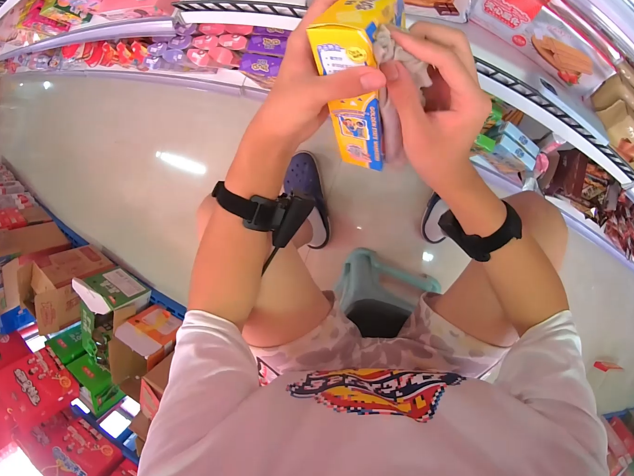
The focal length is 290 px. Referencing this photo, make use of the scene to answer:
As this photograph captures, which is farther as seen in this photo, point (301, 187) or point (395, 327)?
point (301, 187)

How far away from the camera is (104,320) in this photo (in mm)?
954

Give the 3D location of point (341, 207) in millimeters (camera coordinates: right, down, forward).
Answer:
(76, -95, 893)

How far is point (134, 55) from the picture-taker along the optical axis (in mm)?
634

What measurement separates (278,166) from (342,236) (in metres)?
0.665

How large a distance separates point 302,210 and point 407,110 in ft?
0.557

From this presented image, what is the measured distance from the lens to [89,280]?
842 mm

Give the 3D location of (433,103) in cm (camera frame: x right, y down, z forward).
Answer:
(10.7, -12.1, 22.5)

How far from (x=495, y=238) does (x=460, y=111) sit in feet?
0.474

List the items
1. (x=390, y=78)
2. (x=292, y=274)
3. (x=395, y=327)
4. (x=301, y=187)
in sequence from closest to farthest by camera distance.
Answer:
(x=390, y=78) → (x=292, y=274) → (x=395, y=327) → (x=301, y=187)

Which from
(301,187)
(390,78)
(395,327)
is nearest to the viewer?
(390,78)

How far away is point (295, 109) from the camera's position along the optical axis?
0.722ft

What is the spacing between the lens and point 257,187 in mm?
278

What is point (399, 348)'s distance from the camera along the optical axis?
0.477 metres

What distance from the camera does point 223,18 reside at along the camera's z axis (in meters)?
0.357

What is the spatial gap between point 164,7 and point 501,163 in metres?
0.790

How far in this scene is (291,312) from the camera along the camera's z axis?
0.400 meters

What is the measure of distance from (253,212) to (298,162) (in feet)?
1.911

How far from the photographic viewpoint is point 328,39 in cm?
16.5

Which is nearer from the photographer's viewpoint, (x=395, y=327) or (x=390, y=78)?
(x=390, y=78)

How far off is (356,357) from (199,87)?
0.847 meters

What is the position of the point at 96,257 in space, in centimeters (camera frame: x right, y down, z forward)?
(-97.9, 9.8, 99.9)
